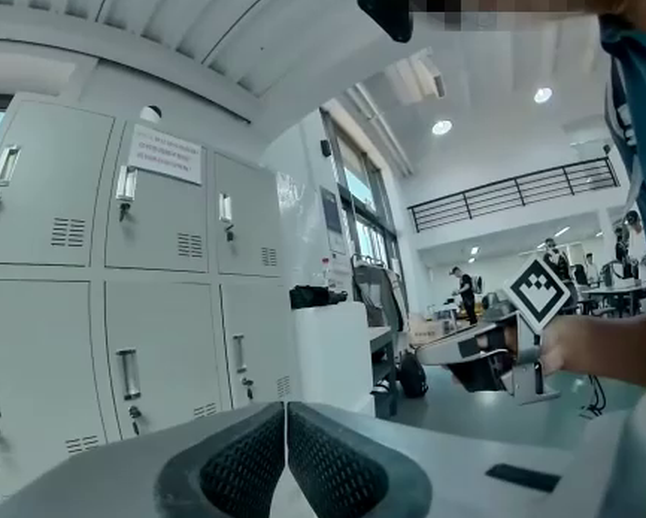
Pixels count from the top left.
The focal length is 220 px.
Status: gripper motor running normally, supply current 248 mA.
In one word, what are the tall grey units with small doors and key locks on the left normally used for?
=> Storage
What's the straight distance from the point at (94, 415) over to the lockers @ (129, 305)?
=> Approx. 252 mm.
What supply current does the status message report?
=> The reported supply current is 248 mA.
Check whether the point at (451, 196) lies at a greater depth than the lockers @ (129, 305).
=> Yes.
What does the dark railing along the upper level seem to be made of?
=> Painted metal
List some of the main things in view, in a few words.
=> Lockers, railing, windows, ceiling lights, people, black-and-white marker
